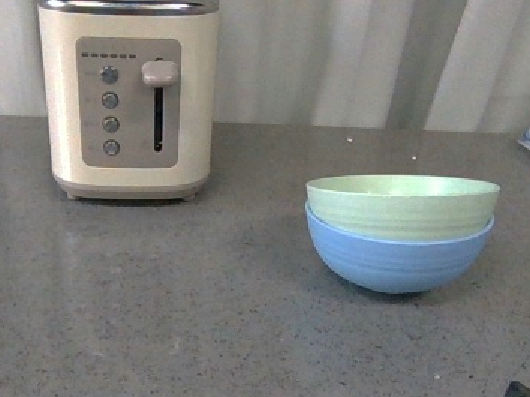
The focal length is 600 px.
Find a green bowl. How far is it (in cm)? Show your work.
Pixel: (379, 207)
Endpoints: (312, 208), (493, 208)
Span in pixels = 493 - 312 = 181 px
Real span ≈ 12.0 cm
Depth = focal length × real span / span in pixels = 600 × 12.0 / 181 = 39.8 cm
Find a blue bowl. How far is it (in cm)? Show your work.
Pixel: (376, 264)
Endpoints: (315, 246), (474, 258)
Span in pixels = √((474 - 315)² + (258 - 246)²) = 159 px
Real span ≈ 10.9 cm
Depth = focal length × real span / span in pixels = 600 × 10.9 / 159 = 41.1 cm
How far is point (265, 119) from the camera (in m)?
0.790
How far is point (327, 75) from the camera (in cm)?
75.4
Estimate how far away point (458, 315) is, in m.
0.435
